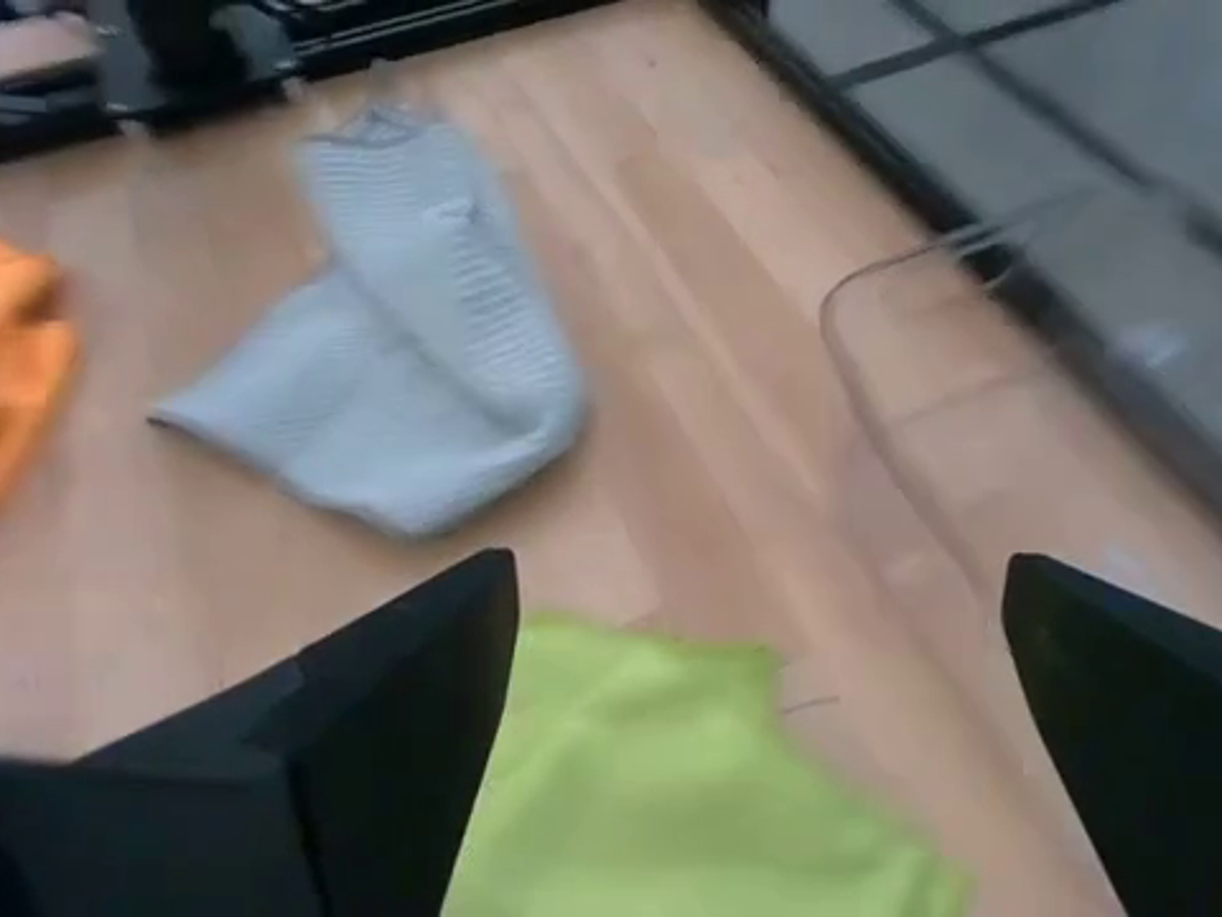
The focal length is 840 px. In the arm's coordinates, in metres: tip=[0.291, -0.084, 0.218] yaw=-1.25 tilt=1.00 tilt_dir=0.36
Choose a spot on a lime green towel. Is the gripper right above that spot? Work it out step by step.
Lime green towel: pixel (660, 811)
Where the gripper would land: (769, 902)
Error right in the picture ≈ -0.040 m
Error up in the picture ≈ 0.031 m
Picture right, in the arm's axes = (cos(yaw), sin(yaw)) = (cos(-1.25), sin(-1.25)) = (0.315, -0.949)
Picture up, in the arm's axes = (-sin(yaw), cos(yaw)) = (0.949, 0.315)
Move = error right × picture right + error up × picture up = -0.040 × (0.315, -0.949) + 0.031 × (0.949, 0.315) = (0.017, 0.048) m
Goal = tip + move = (0.291, -0.084) + (0.017, 0.048) = (0.308, -0.036) m
Distance to move = √(0.017² + 0.048²) = 0.051 m
Lined up (within 0.02 m)? 0.051 ≥ 0.02, so no
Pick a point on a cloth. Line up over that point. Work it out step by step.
Cloth: pixel (395, 396)
Where the gripper would land: (769, 902)
Error right in the picture ≈ -0.178 m
Error up in the picture ≈ 0.228 m
Picture right, in the arm's axes = (cos(yaw), sin(yaw)) = (cos(-1.25), sin(-1.25)) = (0.315, -0.949)
Picture up, in the arm's axes = (-sin(yaw), cos(yaw)) = (0.949, 0.315)
Move = error right × picture right + error up × picture up = -0.178 × (0.315, -0.949) + 0.228 × (0.949, 0.315) = (0.160, 0.241) m
Goal = tip + move = (0.291, -0.084) + (0.160, 0.241) = (0.451, 0.157) m
Distance to move = √(0.160² + 0.241²) = 0.289 m
Lined up to begin with (within 0.02 m)? 0.289 ≥ 0.02, so no
